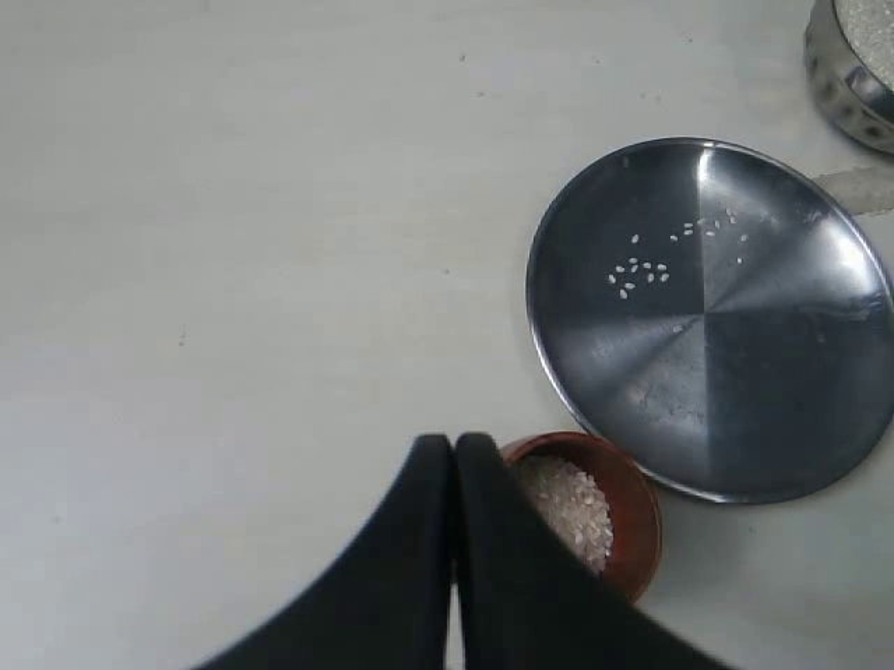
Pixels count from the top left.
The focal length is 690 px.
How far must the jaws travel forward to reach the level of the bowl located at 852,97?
11.8in
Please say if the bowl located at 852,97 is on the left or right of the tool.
right
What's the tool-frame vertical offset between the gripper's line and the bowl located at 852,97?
up 1.7in
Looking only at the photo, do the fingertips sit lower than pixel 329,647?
no
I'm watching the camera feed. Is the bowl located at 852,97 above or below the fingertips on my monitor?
above
